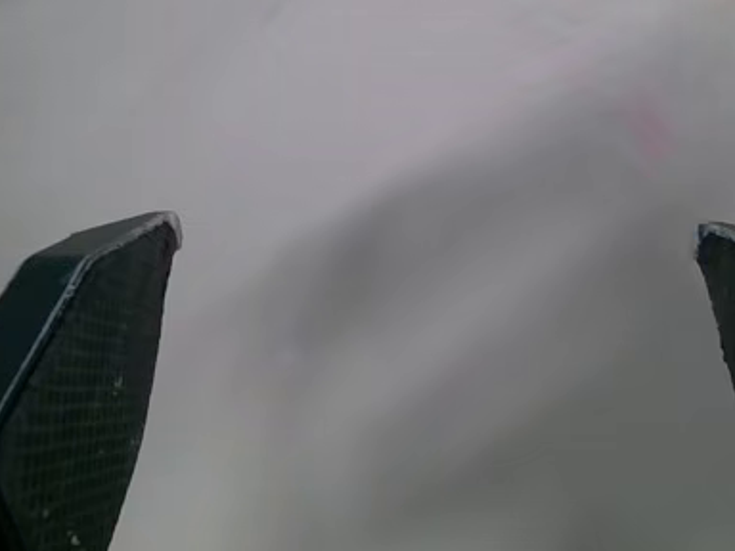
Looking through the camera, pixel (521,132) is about 16.8 cm away.
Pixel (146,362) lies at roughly 9.1 cm from the camera.
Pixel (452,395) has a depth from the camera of 14.7 cm.
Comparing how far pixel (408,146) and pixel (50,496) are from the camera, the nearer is pixel (50,496).
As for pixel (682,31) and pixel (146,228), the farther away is pixel (682,31).
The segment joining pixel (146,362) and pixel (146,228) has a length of 1.6 cm.
